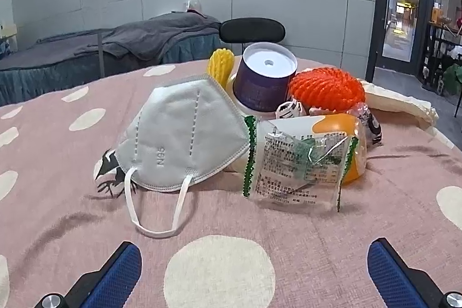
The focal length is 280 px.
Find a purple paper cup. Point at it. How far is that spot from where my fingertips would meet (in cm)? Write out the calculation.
Where the fingertips would meet: at (255, 236), depth ≈ 13.1 cm
Purple paper cup: at (264, 81), depth ≈ 29.5 cm
Forward = object depth - fingertip depth = 29.5 - 13.1 = 16.4 cm
Right of the fingertips ≈ 1.0 cm
Down from the fingertips ≈ -12.3 cm
Distance = √(forward² + right² + down²) = √(16.4² + 1.0² + (-12.3)²) = 20.5 cm
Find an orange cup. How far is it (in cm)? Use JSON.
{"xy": [346, 135], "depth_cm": 21.3}
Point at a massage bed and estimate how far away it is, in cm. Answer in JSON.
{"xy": [108, 49], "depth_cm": 79.7}
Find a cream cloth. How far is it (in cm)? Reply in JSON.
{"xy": [400, 105], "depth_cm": 30.3}
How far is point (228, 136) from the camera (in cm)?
22.1
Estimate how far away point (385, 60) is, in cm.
391.9
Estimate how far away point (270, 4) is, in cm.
125.6
